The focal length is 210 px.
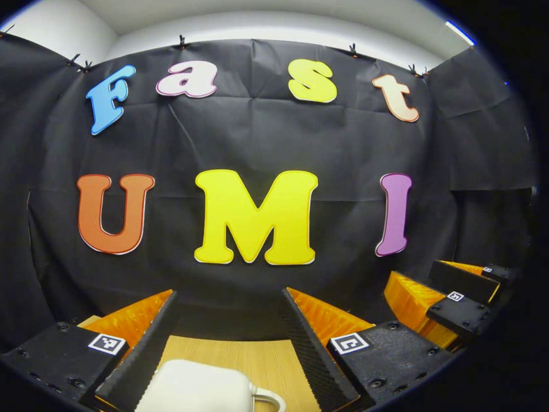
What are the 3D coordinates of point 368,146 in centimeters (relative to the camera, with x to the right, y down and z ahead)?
(31.7, -21.5, 61.0)

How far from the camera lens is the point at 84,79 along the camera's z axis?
451mm

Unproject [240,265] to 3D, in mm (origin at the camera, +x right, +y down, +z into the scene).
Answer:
(-89, 187, 552)

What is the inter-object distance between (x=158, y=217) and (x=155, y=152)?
8.81 inches

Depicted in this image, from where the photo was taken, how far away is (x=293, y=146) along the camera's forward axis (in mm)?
565

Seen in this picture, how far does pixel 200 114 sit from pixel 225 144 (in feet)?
0.45

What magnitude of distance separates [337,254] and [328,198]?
7.54 inches

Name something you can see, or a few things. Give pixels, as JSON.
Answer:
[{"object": "pale wood-grain table", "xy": [269, 364]}]

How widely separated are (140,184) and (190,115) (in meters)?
0.28

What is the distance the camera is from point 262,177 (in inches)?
22.17

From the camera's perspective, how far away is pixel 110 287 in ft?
1.53

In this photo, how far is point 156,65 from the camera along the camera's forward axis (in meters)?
0.52

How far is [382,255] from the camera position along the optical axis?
0.61 metres

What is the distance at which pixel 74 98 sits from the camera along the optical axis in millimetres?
444

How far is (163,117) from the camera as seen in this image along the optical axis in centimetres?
51.7
